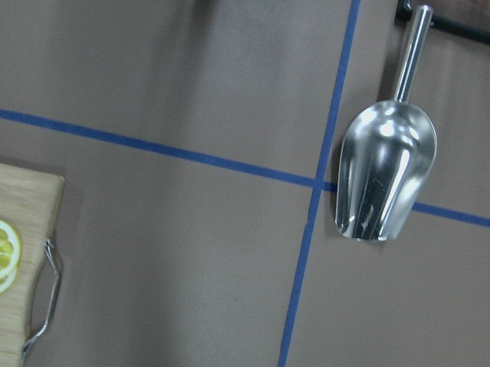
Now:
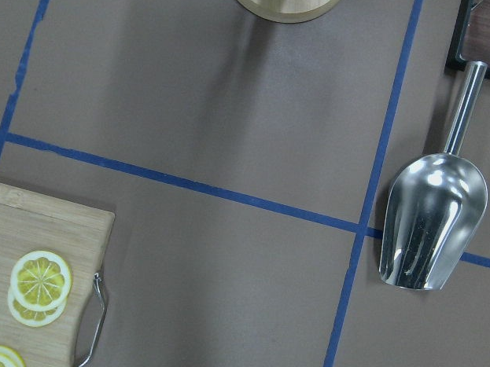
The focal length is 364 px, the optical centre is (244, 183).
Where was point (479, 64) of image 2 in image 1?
[425, 8]
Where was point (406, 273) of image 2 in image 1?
[362, 225]
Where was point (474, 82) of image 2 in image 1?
[421, 27]
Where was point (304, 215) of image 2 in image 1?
[261, 172]
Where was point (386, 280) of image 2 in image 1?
[343, 234]
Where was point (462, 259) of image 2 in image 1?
[416, 209]
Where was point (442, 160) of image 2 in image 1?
[393, 109]
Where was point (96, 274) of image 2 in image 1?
[47, 240]
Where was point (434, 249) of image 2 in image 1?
[387, 200]
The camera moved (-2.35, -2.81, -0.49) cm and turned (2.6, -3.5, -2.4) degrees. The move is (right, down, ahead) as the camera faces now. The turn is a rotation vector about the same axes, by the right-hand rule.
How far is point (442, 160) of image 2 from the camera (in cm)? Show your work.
Same point in image 1: (393, 109)
Lens distortion: small
Corrected for the turn = (393, 109) rotated by (-2.6, 3.5, 2.4) degrees = (421, 131)
Parallax in y = 131 - 160 = -29 px
Pixels from centre = 131 - 183 = -52 px
Depth = (focal length × move down - pixels from centre × move ahead) / parallax = (364 × (-2.81) - (-52) × (-0.49)) / (-29) = (-1022.84 - 25.48) / (-29) = -1048.32 / (-29) = 36.1 cm
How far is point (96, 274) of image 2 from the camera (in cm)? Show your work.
Same point in image 1: (47, 240)
Lens distortion: small
Corrected for the turn = (47, 240) rotated by (-2.6, 3.5, 2.4) degrees = (71, 247)
Parallax in y = 247 - 274 = -27 px
Pixels from centre = 247 - 183 = 64 px
Depth = (focal length × move down - pixels from centre × move ahead) / parallax = (364 × (-2.81) - 64 × (-0.49)) / (-27) = (-1022.84 - (-31.36)) / (-27) = -991.48 / (-27) = 36.7 cm
